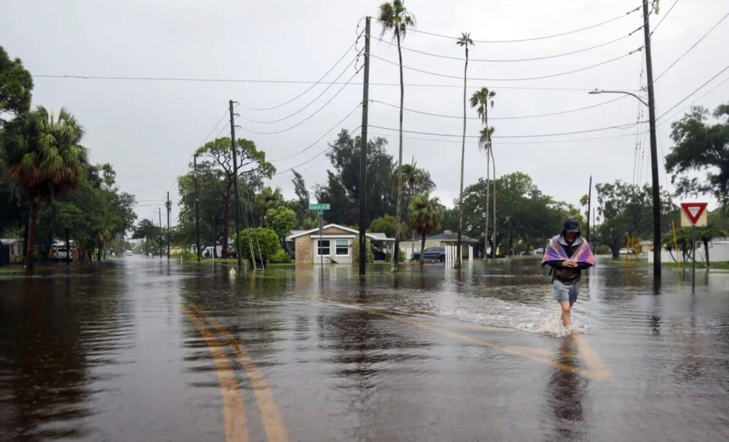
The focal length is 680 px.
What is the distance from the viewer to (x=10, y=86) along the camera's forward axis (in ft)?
106

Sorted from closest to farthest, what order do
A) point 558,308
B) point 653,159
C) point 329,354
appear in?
point 329,354
point 558,308
point 653,159

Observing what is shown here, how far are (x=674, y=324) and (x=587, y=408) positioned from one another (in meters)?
6.81

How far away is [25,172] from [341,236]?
1288 inches

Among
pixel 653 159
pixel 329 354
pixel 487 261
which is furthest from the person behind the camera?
pixel 487 261

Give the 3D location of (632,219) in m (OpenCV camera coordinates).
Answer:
(31.38, -0.14, 79.25)

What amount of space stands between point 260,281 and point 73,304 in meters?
11.9

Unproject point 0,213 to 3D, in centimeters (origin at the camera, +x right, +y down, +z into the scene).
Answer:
(-2330, -47, 4325)

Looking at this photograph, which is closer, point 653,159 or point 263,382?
point 263,382

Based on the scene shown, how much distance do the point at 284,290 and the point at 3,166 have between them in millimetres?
27241

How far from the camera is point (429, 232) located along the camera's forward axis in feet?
177

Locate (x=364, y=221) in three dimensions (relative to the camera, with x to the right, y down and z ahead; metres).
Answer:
(-0.01, 0.00, 32.94)

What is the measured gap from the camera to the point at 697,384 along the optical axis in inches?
267

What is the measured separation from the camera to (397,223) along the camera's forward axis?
4047 cm

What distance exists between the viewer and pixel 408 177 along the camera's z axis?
57344mm

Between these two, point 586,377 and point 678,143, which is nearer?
point 586,377

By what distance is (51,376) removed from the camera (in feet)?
24.5

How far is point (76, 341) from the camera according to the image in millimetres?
10188

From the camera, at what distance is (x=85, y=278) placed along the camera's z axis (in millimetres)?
32469

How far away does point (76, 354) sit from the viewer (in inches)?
352

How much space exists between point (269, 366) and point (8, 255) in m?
68.4

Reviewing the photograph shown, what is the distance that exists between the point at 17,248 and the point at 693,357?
82578 millimetres

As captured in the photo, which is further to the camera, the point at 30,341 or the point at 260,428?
the point at 30,341
